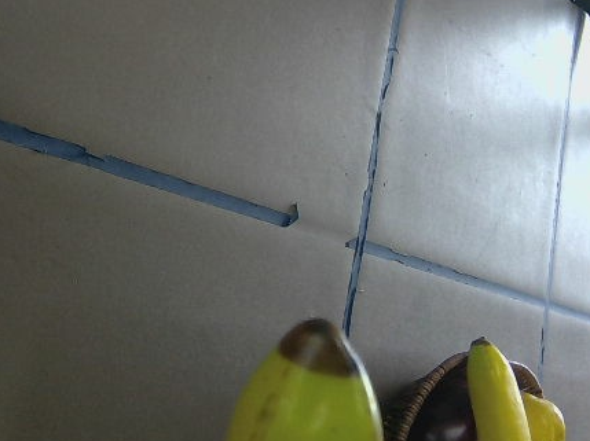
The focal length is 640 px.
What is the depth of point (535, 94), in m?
0.77
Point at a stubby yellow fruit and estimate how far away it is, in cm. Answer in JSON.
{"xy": [545, 416], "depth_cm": 59.3}
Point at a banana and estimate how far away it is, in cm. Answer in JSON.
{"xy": [498, 412], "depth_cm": 51.4}
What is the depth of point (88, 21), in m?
0.36
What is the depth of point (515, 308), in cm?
72.6
